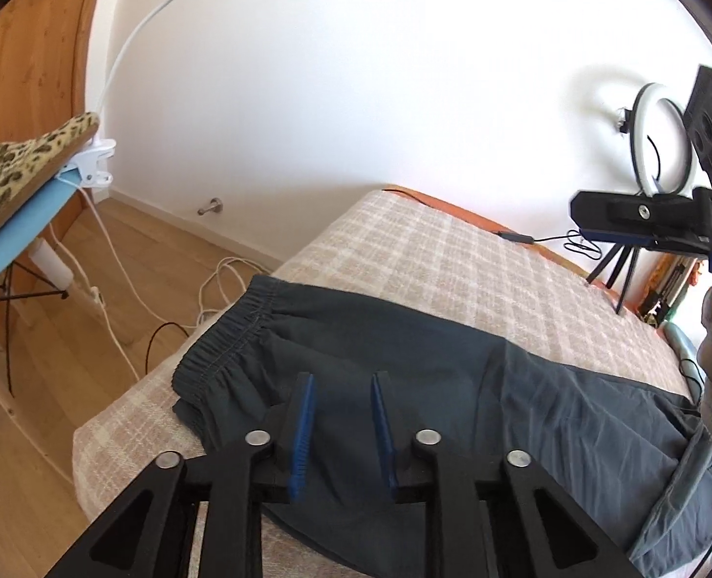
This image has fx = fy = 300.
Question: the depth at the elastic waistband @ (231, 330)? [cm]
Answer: 18.3 cm.

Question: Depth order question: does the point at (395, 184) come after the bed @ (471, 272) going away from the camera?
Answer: Yes.

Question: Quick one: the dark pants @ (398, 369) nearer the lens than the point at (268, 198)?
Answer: Yes.

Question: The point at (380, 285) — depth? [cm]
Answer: 29.3 cm.

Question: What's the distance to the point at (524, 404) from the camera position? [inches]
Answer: 7.8 in.

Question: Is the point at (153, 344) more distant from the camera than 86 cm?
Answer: No.

